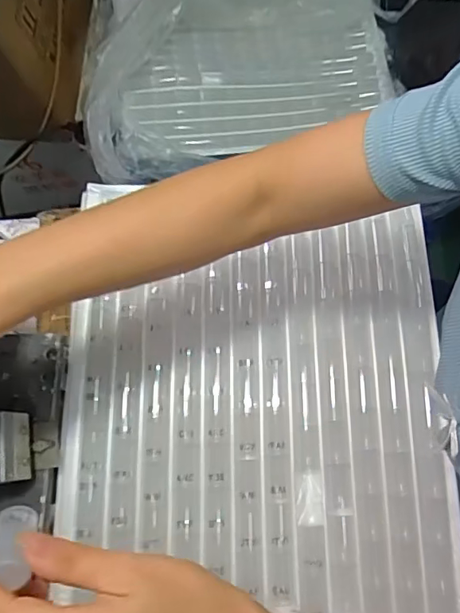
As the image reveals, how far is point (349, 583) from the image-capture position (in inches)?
14.94

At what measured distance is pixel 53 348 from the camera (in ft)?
1.533

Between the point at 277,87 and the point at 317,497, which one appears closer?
the point at 317,497

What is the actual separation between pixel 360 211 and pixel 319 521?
10.45 inches

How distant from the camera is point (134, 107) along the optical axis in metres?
0.831

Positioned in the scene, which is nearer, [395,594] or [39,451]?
[395,594]

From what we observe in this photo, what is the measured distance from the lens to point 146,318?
47.1 centimetres

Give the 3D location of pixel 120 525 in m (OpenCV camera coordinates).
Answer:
(-0.089, 0.186, 0.419)

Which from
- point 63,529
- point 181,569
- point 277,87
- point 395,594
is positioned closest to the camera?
point 181,569

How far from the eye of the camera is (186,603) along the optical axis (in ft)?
0.759

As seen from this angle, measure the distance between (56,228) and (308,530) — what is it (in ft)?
0.996

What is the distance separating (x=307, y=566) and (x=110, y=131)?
0.654 metres

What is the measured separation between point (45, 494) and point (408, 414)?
0.321 m

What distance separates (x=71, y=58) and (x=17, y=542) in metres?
0.938

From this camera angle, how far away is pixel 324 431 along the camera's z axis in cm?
42.1

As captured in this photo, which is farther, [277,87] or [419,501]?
[277,87]

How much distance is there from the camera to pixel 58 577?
22.9 centimetres

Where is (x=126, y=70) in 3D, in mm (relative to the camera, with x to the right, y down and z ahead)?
(-153, -363, 813)

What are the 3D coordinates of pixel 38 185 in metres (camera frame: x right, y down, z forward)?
(-0.410, -0.260, 1.172)

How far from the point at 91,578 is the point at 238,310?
0.907 ft

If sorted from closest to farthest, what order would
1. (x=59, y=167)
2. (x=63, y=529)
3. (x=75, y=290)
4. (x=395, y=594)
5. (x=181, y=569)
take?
(x=181, y=569) < (x=75, y=290) < (x=395, y=594) < (x=63, y=529) < (x=59, y=167)

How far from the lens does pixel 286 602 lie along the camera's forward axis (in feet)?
1.243

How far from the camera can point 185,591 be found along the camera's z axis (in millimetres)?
235
